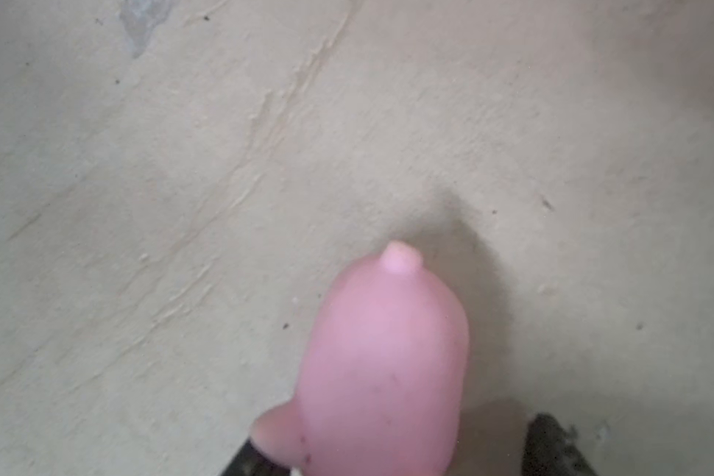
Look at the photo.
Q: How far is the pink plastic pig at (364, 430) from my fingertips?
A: 1.6 centimetres
